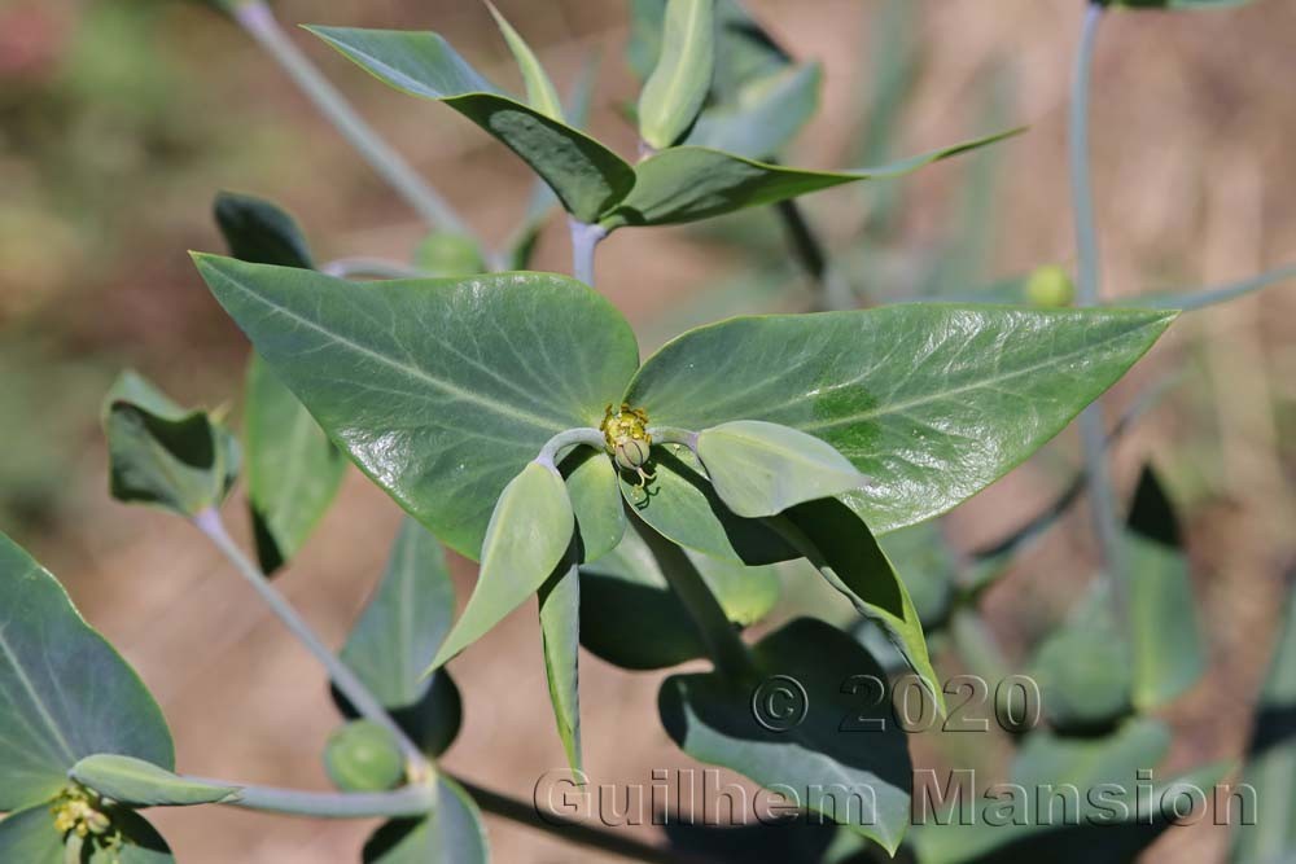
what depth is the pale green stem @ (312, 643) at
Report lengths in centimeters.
~22.1 cm
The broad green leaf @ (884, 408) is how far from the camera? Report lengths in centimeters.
~18.0 cm
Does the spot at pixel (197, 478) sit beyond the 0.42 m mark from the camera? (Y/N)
N
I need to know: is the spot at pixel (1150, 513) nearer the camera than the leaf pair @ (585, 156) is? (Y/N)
N
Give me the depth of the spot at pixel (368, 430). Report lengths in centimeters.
~17.7 cm
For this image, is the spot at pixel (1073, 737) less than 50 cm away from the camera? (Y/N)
Y
